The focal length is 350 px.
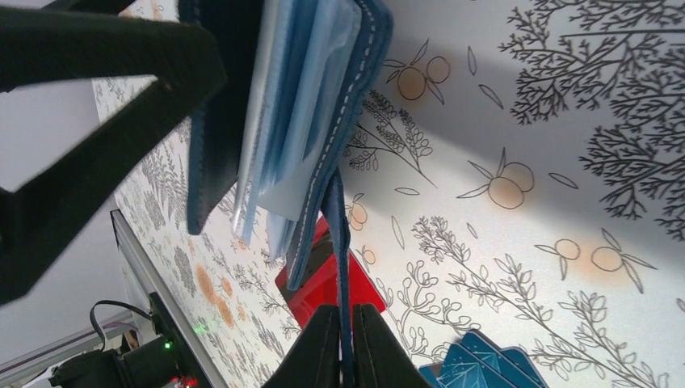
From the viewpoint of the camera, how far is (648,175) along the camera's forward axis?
0.260ft

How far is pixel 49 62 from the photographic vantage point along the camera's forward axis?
6.4 cm

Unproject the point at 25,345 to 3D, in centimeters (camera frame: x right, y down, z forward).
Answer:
(-61.3, 28.5, 66.2)

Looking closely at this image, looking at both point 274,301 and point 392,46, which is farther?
point 274,301

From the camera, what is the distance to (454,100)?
0.108m

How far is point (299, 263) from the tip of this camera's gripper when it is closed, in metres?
0.041

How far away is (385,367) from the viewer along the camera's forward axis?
5.9 cm

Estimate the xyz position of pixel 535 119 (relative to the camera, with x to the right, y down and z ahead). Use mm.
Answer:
(52, -21, 93)

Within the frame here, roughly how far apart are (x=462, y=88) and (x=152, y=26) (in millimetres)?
84

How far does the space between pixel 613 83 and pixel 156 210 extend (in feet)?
1.443

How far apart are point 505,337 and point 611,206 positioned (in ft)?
0.185

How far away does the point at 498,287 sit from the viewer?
11.4cm

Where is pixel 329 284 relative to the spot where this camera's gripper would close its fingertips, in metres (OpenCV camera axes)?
(-0.009, 0.012, 0.089)

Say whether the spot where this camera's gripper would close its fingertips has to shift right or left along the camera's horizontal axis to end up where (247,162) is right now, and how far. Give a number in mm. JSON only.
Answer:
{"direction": "left", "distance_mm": 32}

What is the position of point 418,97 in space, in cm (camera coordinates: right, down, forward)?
(2.5, -3.4, 11.8)

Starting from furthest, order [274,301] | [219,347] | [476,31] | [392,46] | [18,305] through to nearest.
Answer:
[18,305] > [219,347] > [274,301] > [392,46] > [476,31]

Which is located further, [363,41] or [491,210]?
[491,210]

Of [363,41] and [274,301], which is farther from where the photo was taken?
[274,301]

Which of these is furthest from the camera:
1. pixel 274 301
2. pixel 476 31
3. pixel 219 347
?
pixel 219 347

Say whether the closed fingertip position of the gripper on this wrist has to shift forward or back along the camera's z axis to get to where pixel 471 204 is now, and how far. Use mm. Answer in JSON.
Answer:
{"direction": "forward", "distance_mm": 18}

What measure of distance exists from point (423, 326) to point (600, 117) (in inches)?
3.89

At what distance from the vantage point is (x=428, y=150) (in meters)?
0.120

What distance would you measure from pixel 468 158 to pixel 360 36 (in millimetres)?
53

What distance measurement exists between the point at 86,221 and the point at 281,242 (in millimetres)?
61

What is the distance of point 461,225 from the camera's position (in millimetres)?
118

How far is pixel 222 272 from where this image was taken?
0.301 metres

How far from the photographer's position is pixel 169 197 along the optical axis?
0.358 metres
